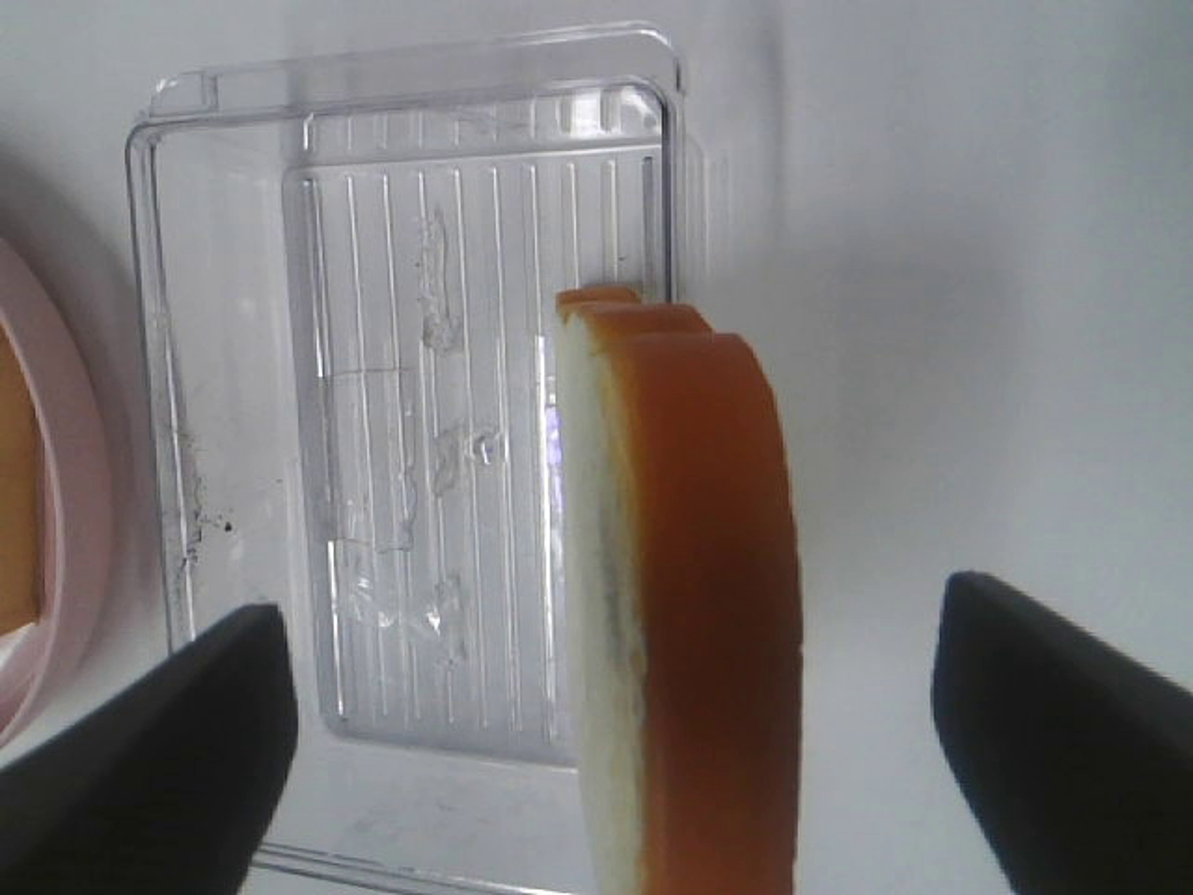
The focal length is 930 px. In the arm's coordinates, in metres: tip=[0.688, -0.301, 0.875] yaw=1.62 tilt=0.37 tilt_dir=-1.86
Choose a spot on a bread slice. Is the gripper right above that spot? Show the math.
Bread slice: at (679, 597)
Spot straight below the gripper: (612, 636)
Offset right in the image ≈ 0.012 m
Offset up in the image ≈ 0.013 m
Image right, in the arm's axes = (cos(yaw), sin(yaw)) = (cos(1.62), sin(1.62)) = (-0.049, 0.999)
Image up, in the arm's axes = (-sin(yaw), cos(yaw)) = (-0.999, -0.049)
Move = offset right × image right + offset up × image up = 0.012 × (-0.049, 0.999) + 0.013 × (-0.999, -0.049) = (-0.014, 0.011) m
New position = tip + move = (0.688, -0.301) + (-0.014, 0.011) = (0.674, -0.290) m
Distance to move = √((-0.014)² + 0.011²) = 0.018 m
Lined up (within 0.02 m)? 0.018 < 0.02, so yes
